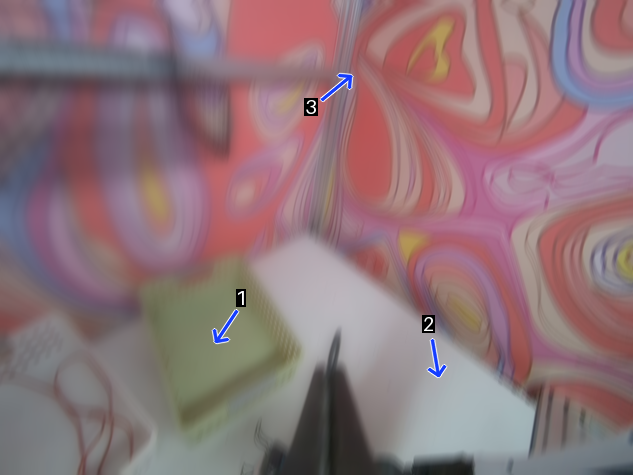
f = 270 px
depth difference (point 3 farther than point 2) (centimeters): 10
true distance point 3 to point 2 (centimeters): 70
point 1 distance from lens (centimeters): 56
